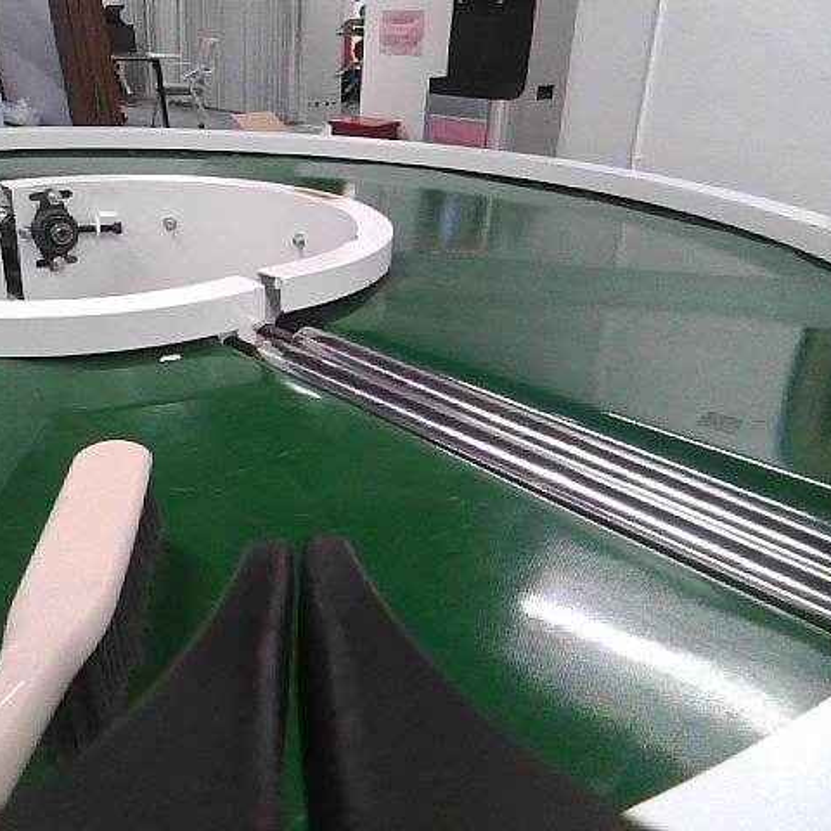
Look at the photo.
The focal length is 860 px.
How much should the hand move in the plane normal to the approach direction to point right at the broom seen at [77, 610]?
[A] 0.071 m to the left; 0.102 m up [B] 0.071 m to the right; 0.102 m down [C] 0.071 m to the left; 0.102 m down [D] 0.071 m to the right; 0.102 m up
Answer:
C
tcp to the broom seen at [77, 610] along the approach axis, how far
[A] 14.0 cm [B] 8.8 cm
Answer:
A
